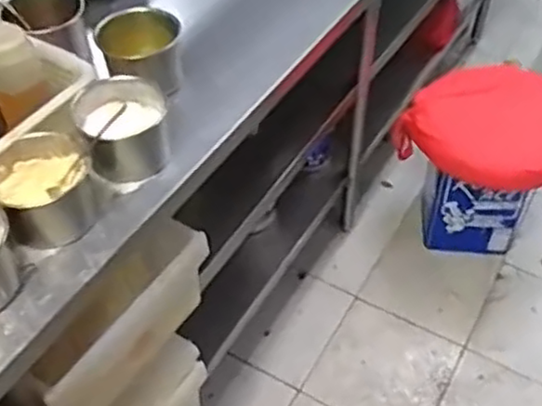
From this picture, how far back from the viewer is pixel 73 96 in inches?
35.95

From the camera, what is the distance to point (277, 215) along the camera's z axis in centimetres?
169.7

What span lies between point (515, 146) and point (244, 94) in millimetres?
863

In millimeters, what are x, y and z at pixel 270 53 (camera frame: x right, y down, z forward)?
(-1, -253, 1145)

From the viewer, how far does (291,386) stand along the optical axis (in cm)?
165.4

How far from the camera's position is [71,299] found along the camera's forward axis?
0.829 meters

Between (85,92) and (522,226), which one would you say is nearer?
(85,92)

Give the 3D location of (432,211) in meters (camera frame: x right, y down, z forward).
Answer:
(0.443, 0.023, 1.837)

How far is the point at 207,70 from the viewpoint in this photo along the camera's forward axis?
1.104 metres

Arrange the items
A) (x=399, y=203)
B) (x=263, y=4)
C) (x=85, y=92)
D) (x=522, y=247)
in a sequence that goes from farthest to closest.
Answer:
(x=399, y=203) → (x=522, y=247) → (x=263, y=4) → (x=85, y=92)

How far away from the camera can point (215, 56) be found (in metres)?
1.150

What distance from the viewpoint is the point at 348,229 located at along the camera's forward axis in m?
1.953

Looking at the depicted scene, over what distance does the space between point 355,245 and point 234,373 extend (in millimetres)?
511

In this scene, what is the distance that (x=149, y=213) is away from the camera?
0.912 meters

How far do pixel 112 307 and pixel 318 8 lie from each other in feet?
2.055

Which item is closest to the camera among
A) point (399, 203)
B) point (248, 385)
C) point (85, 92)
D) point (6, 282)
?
point (6, 282)

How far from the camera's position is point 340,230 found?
6.389 feet

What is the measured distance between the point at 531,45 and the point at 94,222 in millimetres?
2328

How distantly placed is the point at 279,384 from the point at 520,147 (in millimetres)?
824

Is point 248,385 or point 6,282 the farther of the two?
point 248,385

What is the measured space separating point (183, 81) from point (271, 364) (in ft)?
2.850

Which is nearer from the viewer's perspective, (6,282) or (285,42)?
(6,282)

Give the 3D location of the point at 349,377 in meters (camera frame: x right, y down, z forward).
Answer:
(0.192, 0.429, 1.665)
